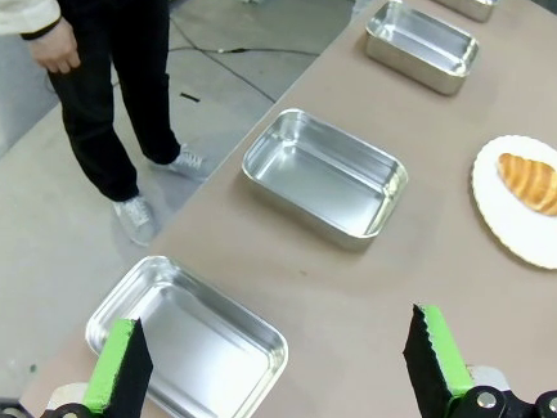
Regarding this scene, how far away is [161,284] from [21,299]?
1189 millimetres

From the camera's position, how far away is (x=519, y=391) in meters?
0.49

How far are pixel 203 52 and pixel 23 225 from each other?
1.08 metres

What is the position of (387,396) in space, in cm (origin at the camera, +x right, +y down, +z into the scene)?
(12.3, 20.7, 48.0)

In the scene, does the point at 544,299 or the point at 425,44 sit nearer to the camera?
the point at 544,299

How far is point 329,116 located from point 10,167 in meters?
1.50

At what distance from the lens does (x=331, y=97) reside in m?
0.69

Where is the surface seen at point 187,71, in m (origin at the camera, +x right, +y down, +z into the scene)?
(-0.390, -0.597, 1.935)

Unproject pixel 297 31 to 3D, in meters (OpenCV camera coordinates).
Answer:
(0.101, -0.843, 2.116)

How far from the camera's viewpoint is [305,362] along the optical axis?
49.4 centimetres

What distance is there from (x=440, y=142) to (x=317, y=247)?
0.26 meters

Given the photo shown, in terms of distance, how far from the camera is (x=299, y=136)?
609 mm

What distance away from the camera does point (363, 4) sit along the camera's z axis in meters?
1.54

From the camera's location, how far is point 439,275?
1.830 feet

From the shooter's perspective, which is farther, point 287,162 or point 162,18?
point 162,18

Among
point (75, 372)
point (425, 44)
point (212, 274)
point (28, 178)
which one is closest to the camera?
point (75, 372)

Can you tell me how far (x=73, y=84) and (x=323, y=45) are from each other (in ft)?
4.50

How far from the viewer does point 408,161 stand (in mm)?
641

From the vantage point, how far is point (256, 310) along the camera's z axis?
1.697ft

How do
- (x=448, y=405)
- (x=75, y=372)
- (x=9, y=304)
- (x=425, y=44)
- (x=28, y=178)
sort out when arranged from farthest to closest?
(x=28, y=178) → (x=9, y=304) → (x=425, y=44) → (x=75, y=372) → (x=448, y=405)

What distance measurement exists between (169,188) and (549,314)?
1.36 metres

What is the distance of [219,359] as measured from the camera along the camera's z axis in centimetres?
47.7
